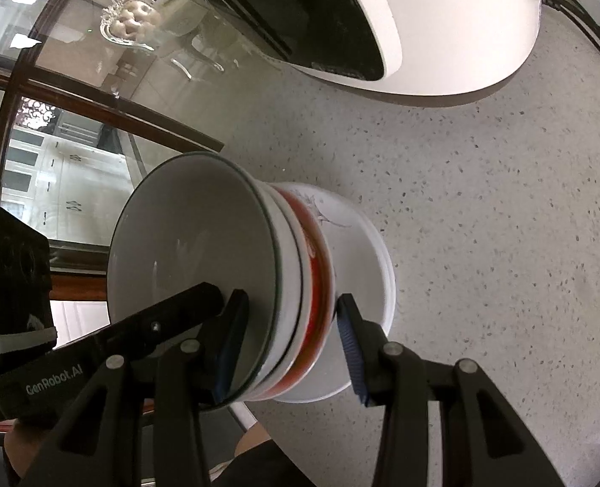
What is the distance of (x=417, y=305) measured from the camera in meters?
0.139

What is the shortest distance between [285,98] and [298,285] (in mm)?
181

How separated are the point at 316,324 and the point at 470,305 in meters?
0.089

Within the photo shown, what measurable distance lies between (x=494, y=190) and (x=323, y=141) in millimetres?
124

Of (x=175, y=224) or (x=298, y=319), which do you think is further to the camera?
(x=175, y=224)

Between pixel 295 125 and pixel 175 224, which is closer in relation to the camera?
pixel 175 224

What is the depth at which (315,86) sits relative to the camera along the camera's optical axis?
0.631 feet

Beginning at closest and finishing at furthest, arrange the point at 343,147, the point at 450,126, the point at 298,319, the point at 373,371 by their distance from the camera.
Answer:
the point at 373,371
the point at 298,319
the point at 450,126
the point at 343,147

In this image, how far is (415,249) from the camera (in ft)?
0.470

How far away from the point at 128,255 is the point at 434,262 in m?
0.191

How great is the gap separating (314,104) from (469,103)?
12.0 centimetres

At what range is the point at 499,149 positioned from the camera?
4.52 inches

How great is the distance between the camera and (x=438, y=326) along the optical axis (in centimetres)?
13.1

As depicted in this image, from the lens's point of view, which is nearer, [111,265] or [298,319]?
[298,319]

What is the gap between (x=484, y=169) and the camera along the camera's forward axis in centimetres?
12.1

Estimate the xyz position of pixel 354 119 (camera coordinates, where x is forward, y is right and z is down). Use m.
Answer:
(0.171, 0.040, -0.089)

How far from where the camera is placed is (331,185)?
0.178 meters

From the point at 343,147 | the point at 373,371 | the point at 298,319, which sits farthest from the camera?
the point at 343,147

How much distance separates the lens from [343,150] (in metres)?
0.175

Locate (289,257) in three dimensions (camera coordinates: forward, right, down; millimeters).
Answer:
(100, -4, 5)

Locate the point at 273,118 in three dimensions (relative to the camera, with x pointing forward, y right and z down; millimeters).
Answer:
(214, -23, -112)

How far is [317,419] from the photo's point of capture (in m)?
0.168

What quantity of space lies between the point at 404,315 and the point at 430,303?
0.018m
